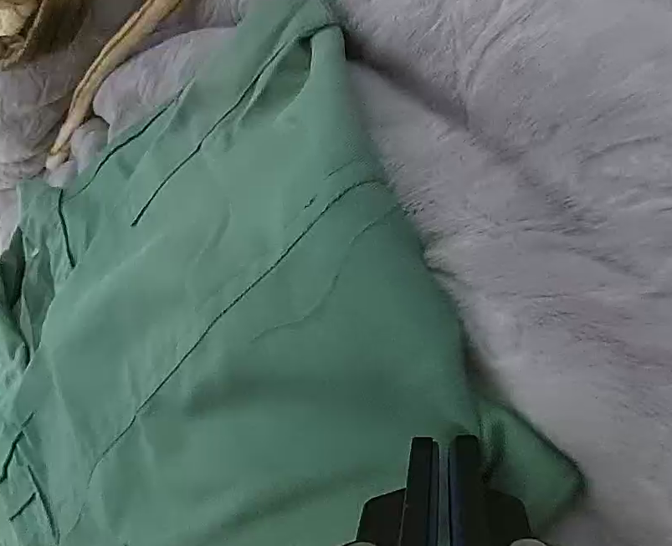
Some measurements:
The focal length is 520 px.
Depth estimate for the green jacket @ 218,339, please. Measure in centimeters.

15.4 cm

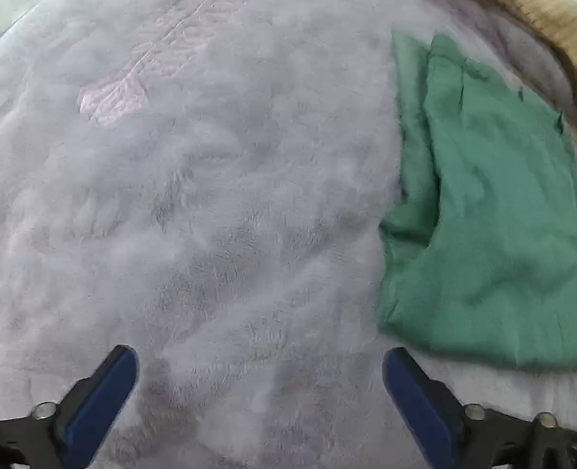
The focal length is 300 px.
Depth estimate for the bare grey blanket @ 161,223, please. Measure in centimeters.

14.1 cm

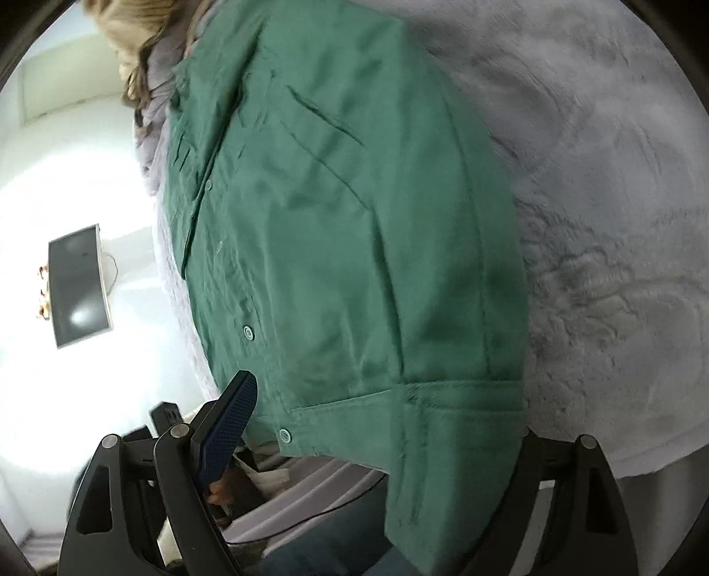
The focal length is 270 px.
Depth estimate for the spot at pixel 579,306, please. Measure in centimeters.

7.1 cm

